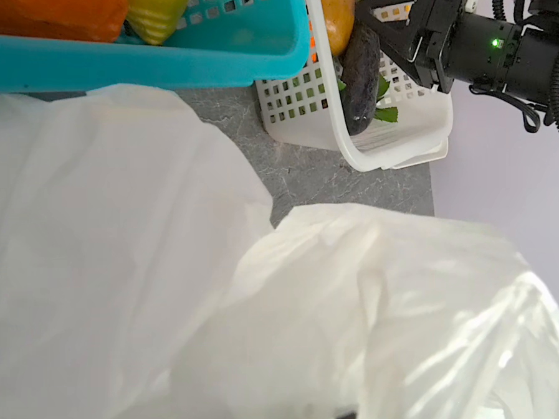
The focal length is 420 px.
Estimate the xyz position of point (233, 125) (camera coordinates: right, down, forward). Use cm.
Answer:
(-3.6, -6.7, 36.6)

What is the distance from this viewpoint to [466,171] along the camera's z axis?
0.722 m

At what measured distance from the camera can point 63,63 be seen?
16.4 cm

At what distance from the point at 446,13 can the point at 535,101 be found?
10.5cm

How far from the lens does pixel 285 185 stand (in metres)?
0.408

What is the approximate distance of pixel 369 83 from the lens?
1.314ft

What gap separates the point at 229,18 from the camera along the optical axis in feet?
0.961

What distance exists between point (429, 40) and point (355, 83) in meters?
0.079

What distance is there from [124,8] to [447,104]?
0.373 m

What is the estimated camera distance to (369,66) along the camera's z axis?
40.7 cm

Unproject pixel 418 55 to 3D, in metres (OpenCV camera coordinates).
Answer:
(0.126, -0.130, 0.359)

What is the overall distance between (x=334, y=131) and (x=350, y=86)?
0.118m

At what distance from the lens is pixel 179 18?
296 millimetres

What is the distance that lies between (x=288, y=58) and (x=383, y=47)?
0.596 ft

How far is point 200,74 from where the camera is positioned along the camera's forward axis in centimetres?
21.1

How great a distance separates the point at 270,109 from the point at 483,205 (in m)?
0.513

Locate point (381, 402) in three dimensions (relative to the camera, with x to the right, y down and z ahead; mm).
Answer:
(22, 38, 86)

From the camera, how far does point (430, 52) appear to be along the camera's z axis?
34.2cm
